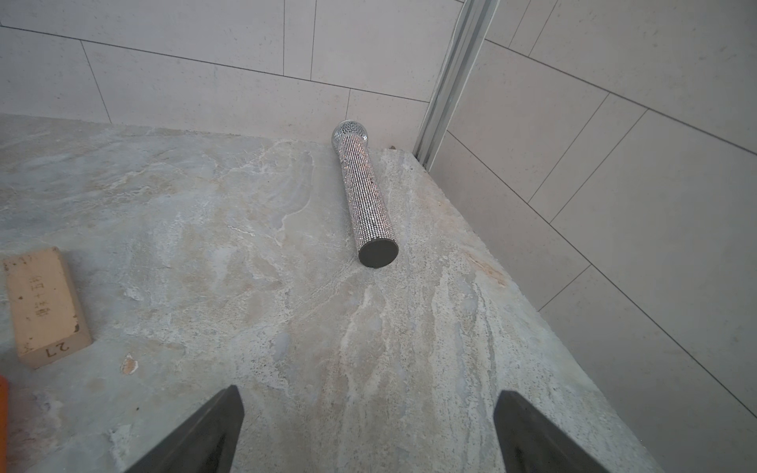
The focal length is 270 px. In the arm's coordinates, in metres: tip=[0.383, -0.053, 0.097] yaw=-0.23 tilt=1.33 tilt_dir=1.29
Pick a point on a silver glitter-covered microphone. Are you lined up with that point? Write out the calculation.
Silver glitter-covered microphone: at (369, 192)
Spot straight below the gripper: (339, 462)
Offset right in the picture ≈ 0.007 m
Offset up in the picture ≈ 0.203 m
Picture right, in the arm's axes = (cos(yaw), sin(yaw)) = (cos(-0.23), sin(-0.23)) = (0.974, -0.228)
Picture up, in the arm's axes = (-sin(yaw), cos(yaw)) = (0.228, 0.974)
Move = offset right × picture right + offset up × picture up = 0.007 × (0.974, -0.228) + 0.203 × (0.228, 0.974) = (0.053, 0.196) m
New position = tip + move = (0.383, -0.053) + (0.053, 0.196) = (0.436, 0.143) m
Length of the move = √(0.053² + 0.196²) = 0.203 m
Lined up (within 0.02 m)? 0.203 ≥ 0.02, so no
